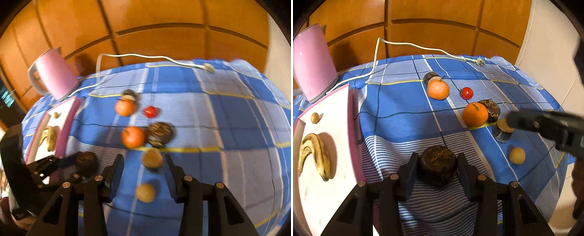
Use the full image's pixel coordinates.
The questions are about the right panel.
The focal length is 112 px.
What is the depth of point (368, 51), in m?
0.300
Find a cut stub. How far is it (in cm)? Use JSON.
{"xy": [502, 130], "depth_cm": 14.6}
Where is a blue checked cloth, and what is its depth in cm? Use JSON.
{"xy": [402, 103], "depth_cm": 19.0}
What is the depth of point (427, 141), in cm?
14.7
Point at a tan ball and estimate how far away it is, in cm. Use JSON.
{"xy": [517, 155], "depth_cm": 12.4}
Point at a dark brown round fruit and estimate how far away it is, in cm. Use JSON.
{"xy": [437, 163], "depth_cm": 10.0}
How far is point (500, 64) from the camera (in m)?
0.452
